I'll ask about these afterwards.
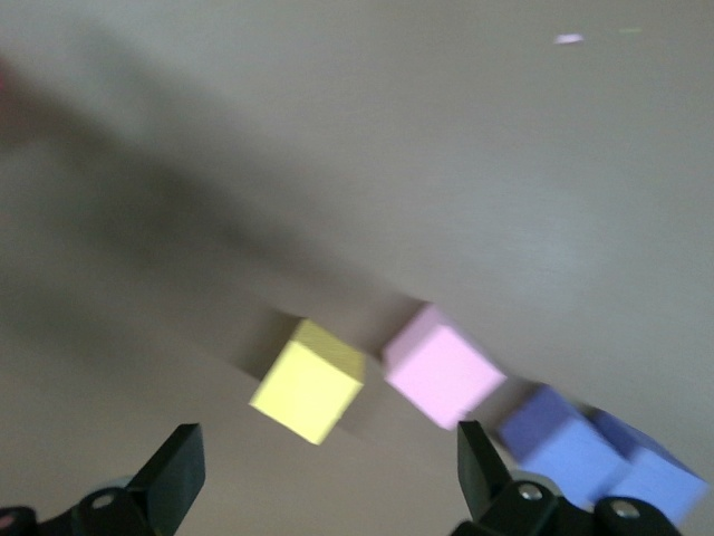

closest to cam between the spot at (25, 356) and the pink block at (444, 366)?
The pink block at (444, 366), I think.
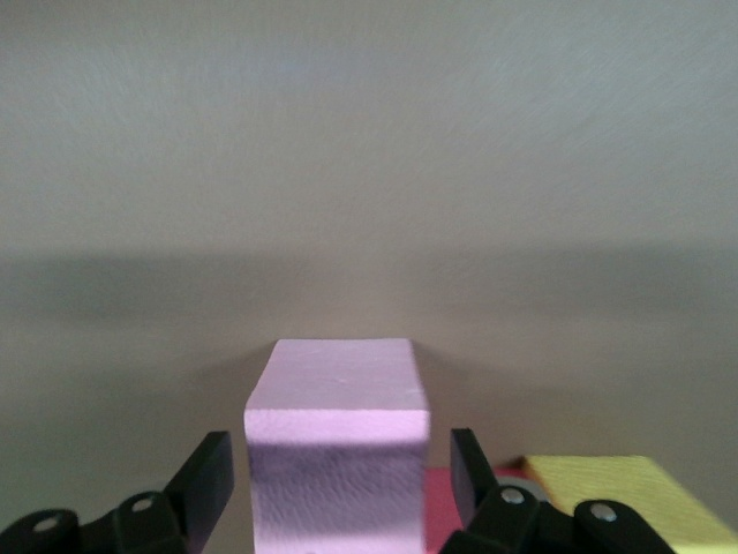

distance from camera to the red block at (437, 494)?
It's roughly 0.202 metres from the lens.
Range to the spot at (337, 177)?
0.189 metres from the camera.
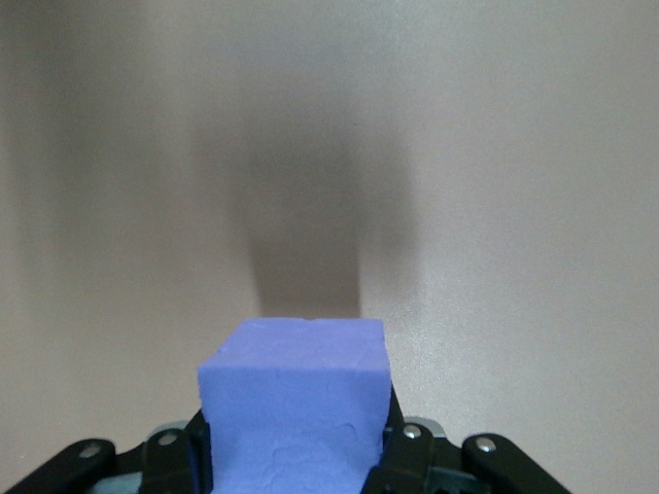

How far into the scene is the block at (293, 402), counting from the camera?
I'd say 0.115 metres.
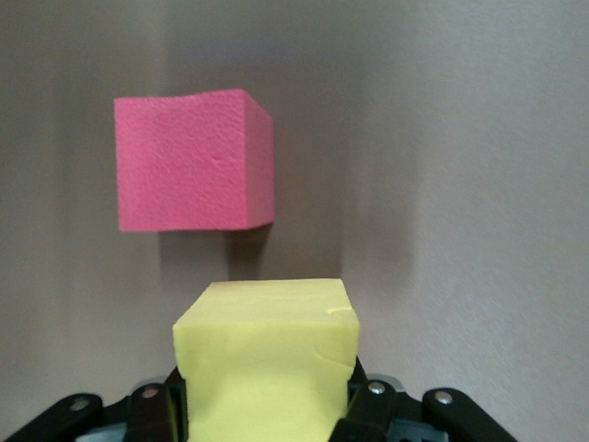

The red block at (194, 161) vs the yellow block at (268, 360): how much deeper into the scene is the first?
Depth difference is 0.034 metres.
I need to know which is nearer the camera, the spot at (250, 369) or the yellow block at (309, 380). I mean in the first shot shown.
the yellow block at (309, 380)
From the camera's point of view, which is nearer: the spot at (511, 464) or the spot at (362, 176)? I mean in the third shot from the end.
Looks like the spot at (362, 176).
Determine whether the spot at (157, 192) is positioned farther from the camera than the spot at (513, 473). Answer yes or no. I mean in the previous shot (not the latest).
yes
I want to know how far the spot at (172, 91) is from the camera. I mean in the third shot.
The camera is 0.256 metres from the spot at (172, 91).
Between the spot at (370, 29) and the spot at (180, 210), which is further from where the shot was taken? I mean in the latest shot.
Looks like the spot at (370, 29).
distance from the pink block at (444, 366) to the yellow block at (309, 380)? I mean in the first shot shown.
approx 0.100 metres
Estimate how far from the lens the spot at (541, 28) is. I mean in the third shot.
Its depth is about 0.232 metres.
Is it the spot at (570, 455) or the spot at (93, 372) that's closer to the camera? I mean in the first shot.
Looks like the spot at (570, 455).
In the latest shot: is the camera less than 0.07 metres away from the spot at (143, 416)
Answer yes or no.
no
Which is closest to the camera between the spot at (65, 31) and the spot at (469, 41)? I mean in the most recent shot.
That would be the spot at (469, 41).
